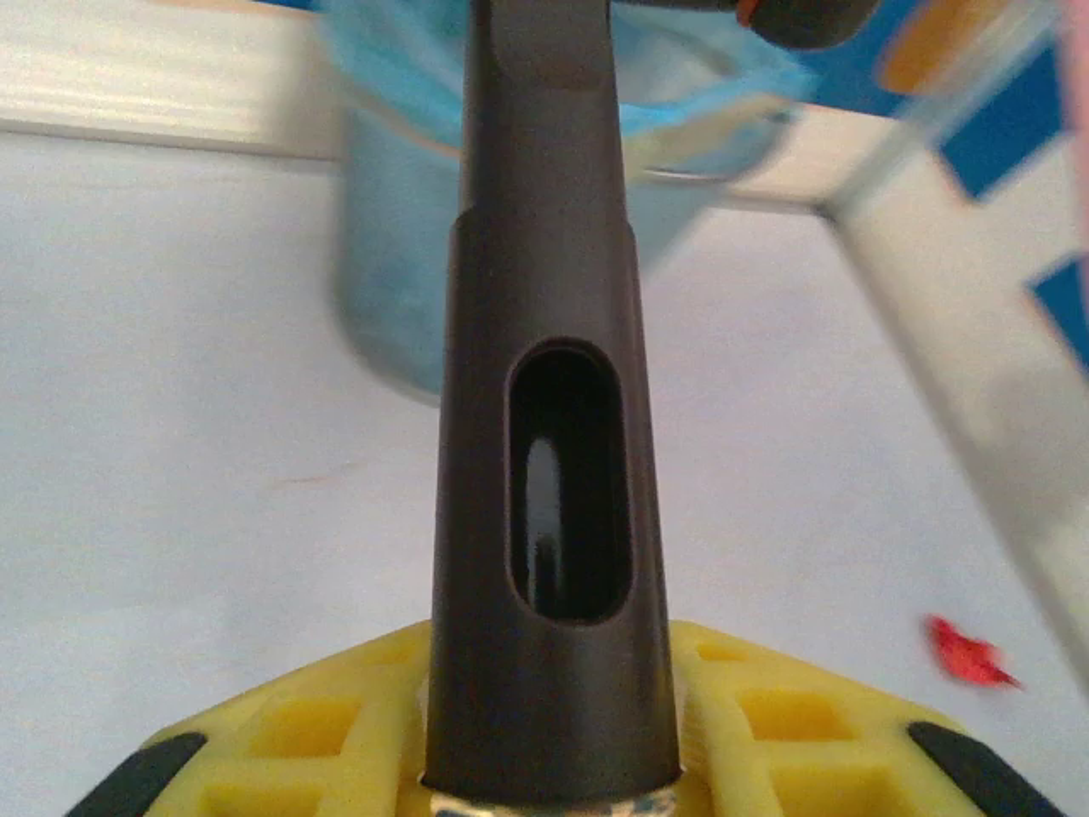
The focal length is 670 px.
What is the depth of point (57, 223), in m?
0.487
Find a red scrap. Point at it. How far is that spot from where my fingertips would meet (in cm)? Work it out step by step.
Where the fingertips would meet: pixel (556, 656), depth ≈ 9.4 cm
Red scrap: pixel (970, 652), depth ≈ 58.2 cm
Forward = object depth − fingertip depth = 58.2 − 9.4 = 48.8 cm
Right of the fingertips ≈ 37.2 cm
Down from the fingertips ≈ 18.0 cm
Distance = √(forward² + right² + down²) = √(48.8² + 37.2² + 18.0²) = 63.9 cm
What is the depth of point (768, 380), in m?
0.685
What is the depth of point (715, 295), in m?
0.721
